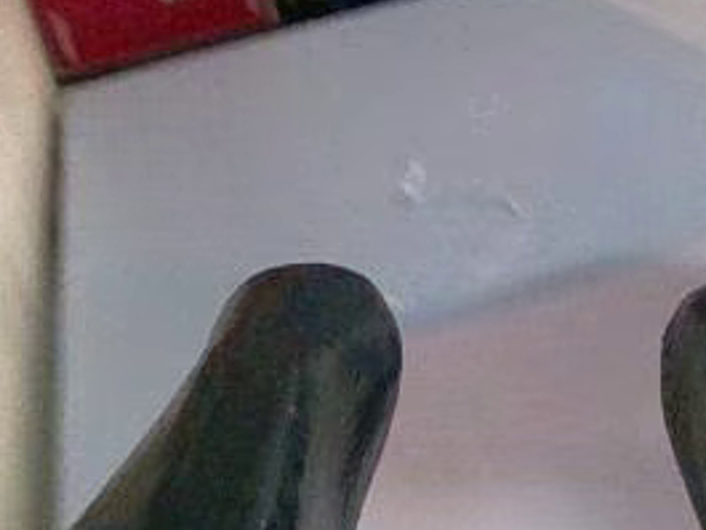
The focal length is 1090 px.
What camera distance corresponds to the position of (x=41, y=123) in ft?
1.94

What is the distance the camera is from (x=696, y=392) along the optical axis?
0.314 feet

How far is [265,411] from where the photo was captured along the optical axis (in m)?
0.07

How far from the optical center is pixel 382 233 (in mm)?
417

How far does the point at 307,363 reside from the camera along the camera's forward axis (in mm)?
81

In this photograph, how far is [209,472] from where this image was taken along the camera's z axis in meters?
0.07

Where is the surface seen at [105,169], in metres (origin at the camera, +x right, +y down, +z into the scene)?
(-0.119, -0.047, 0.538)

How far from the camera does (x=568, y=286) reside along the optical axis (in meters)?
0.35

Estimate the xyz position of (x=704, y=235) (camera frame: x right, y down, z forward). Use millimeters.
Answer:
(120, -10, 362)

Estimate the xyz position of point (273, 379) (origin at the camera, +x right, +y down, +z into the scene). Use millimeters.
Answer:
(-6, 8, 78)

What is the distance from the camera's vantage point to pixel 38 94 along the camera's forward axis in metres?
0.62

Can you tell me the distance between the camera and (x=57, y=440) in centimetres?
38.1
